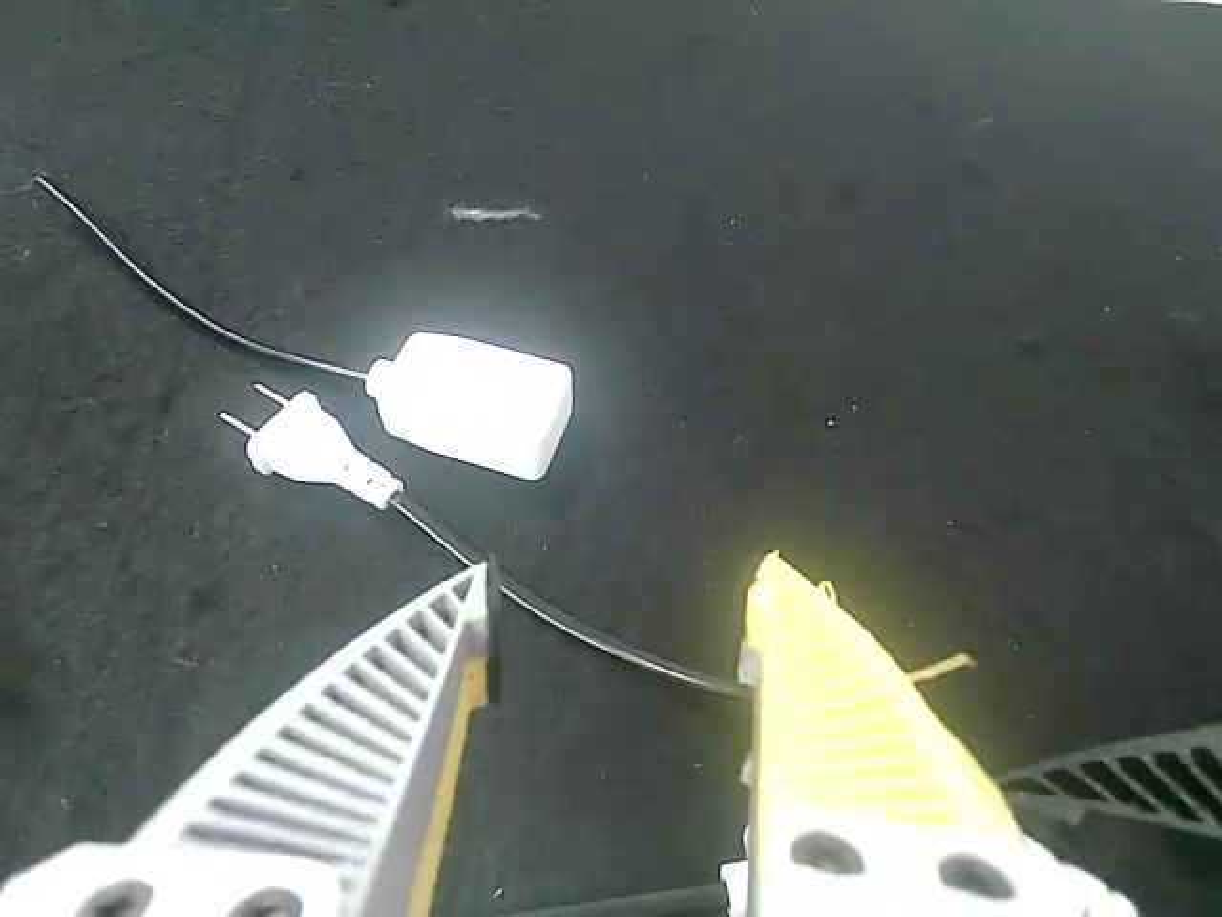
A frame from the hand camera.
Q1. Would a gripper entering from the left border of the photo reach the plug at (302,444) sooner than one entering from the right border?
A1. yes

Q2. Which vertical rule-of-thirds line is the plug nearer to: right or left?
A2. left

